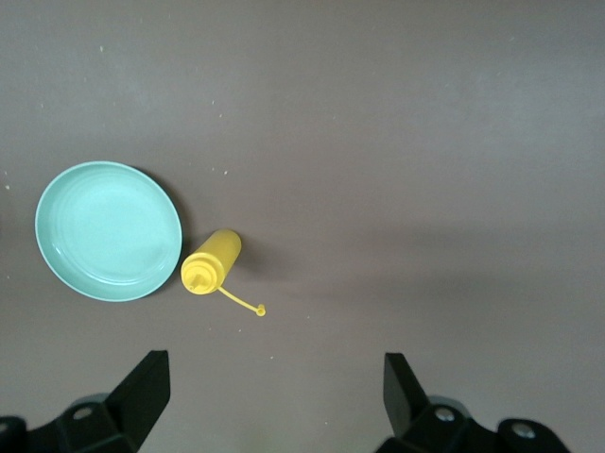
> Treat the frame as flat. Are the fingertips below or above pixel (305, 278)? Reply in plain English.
In the frame, the fingertips are below pixel (305, 278).
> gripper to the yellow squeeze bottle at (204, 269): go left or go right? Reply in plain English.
Left, no doubt.
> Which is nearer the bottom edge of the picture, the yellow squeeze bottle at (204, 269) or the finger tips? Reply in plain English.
The finger tips are nearer the bottom of the picture than the yellow squeeze bottle at (204, 269).
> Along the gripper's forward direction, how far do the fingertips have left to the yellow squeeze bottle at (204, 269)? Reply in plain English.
Around 220 mm forward.
